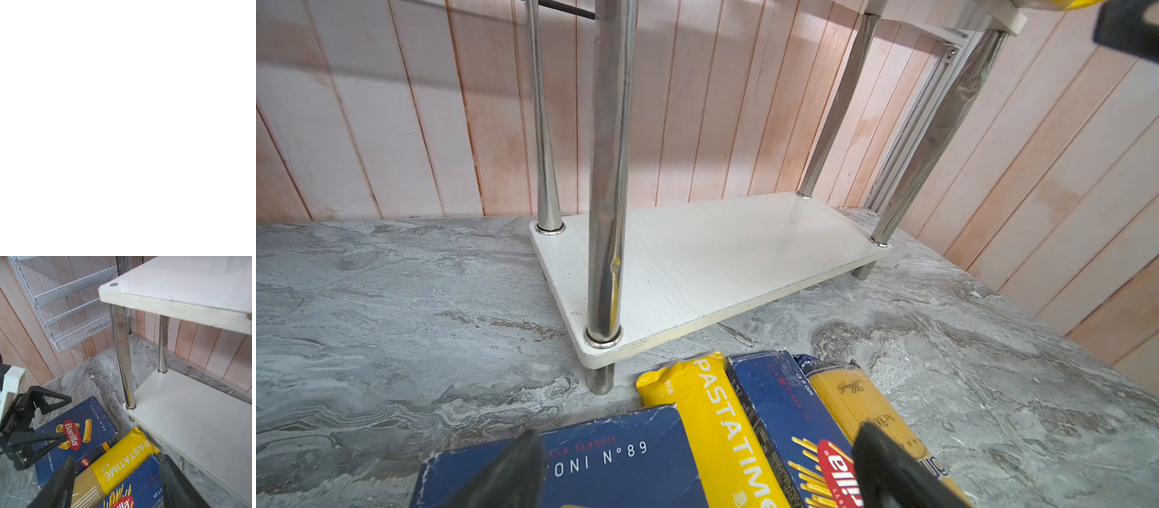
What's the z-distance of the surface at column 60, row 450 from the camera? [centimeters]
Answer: ~34.7 centimetres.
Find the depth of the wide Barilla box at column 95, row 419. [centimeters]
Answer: ~39.5 centimetres.
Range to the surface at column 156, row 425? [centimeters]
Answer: ~36.8 centimetres.
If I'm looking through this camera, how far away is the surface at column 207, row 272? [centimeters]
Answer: ~18.6 centimetres.
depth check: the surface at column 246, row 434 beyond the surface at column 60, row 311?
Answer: No.
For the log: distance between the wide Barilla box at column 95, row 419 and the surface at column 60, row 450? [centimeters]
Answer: ~10.6 centimetres.
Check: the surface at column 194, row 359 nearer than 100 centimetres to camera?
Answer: Yes.
